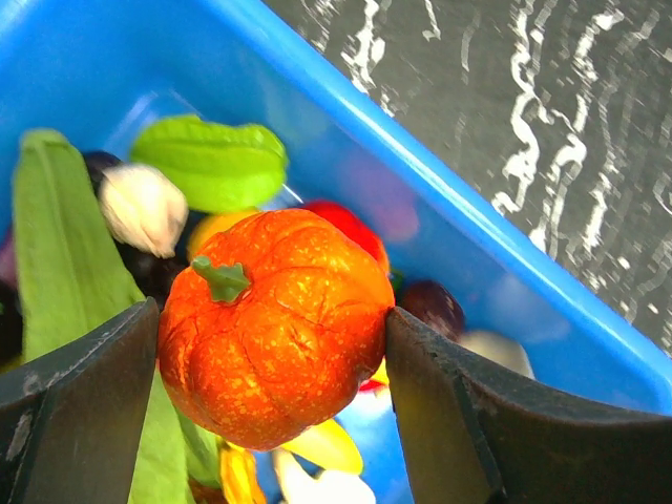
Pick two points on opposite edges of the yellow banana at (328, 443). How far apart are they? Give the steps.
Actual size ≈ 3.0 cm
Endpoints: (318, 464), (338, 425)
Size in pixels = √((338 − 318)² + (464 − 425)²) = 44 px
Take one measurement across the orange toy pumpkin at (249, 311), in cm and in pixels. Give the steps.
Actual size ≈ 5.9 cm
Endpoints: (192, 265), (353, 396)
Size in pixels = √((353 − 192)² + (396 − 265)²) = 208 px
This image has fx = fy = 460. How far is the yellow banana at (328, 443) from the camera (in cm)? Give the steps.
Distance from the camera = focal length × actual size / size in pixels = 460 × 3.0 / 44 = 31.4 cm
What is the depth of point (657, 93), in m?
0.35
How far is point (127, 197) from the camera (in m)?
0.23
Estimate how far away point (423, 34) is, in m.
0.33
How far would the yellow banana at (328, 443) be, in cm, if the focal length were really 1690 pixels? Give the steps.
Distance from the camera = focal length × actual size / size in pixels = 1690 × 3.0 / 44 = 115.2 cm
